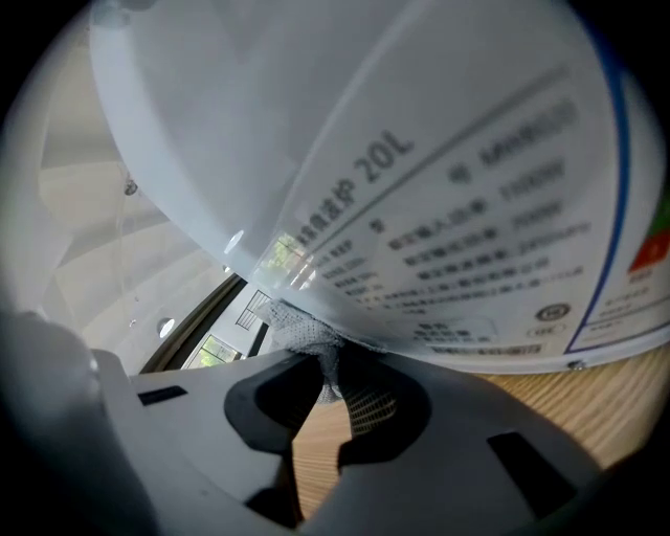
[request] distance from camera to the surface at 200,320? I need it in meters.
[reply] I'd say 0.402 meters.
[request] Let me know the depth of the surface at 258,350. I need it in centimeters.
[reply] It's 50.2 centimeters away.
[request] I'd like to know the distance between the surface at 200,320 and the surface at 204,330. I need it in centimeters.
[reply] The distance is about 3.3 centimeters.
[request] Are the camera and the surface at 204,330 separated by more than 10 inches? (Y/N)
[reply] Y
